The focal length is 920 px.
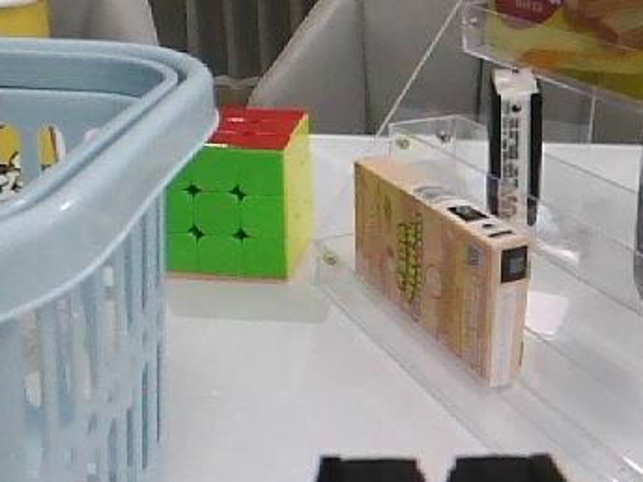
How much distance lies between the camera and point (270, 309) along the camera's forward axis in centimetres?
58.0

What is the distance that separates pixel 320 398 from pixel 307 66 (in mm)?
639

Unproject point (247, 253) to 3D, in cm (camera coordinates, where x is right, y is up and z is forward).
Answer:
(-4.8, -0.8, 61.1)

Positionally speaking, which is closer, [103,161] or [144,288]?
[103,161]

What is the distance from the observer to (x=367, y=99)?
1116 millimetres

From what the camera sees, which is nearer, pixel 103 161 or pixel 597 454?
pixel 103 161

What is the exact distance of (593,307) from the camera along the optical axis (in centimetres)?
57.0

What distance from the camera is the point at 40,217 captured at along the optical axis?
216 millimetres

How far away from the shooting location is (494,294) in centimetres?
45.4

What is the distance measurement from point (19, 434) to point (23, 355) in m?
0.020

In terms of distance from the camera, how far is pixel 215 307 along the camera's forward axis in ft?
1.918

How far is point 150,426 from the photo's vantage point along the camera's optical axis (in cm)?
38.5

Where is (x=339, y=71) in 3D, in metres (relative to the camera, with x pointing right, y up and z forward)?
(0.022, 0.197, 1.086)

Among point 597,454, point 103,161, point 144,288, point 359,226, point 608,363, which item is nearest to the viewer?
point 103,161

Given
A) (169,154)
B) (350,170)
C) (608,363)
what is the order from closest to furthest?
1. (169,154)
2. (608,363)
3. (350,170)

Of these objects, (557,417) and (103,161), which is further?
(557,417)

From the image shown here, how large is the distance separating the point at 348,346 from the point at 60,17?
722 millimetres

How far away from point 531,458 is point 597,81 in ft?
1.359

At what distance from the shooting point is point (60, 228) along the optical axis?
22.0cm

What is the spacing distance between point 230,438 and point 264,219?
18.1cm

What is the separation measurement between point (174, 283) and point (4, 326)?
393 millimetres

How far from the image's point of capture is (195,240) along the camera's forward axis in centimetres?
61.3

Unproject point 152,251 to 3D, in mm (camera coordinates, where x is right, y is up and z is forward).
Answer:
(-61, -4, 345)
